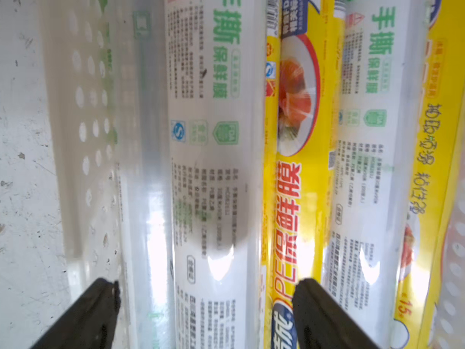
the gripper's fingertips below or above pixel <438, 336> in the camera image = Above.
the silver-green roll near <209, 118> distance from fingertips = 0.063 m.
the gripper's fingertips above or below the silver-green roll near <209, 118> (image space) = Below.
